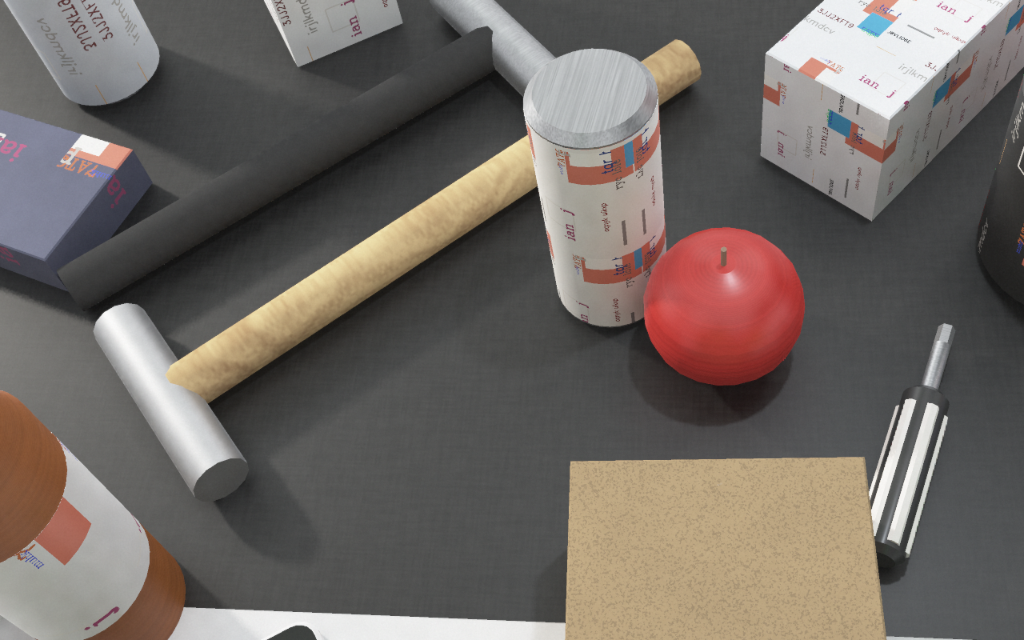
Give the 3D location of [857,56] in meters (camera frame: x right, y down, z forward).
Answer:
(0.156, -0.119, 0.536)

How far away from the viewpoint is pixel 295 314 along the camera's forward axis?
0.562m

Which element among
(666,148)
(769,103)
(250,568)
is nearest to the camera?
(250,568)

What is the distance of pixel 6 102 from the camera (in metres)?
0.709

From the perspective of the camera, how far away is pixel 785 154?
58.7 cm

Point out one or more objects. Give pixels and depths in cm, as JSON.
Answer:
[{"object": "hammer", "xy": [311, 306], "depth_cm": 56.4}]

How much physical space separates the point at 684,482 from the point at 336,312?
0.684ft

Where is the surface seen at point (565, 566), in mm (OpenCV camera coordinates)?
(22, 103, 499)

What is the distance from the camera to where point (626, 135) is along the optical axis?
45.2 cm

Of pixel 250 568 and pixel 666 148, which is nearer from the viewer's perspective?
pixel 250 568

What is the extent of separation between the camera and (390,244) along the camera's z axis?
57.5cm

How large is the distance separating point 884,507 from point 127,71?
1.550ft

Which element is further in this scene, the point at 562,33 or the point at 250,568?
the point at 562,33

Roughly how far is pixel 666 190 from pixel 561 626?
0.759 ft

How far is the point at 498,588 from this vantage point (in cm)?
49.8

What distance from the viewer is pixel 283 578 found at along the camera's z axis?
51.4 centimetres

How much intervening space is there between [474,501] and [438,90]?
0.236m

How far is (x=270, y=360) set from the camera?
0.566m
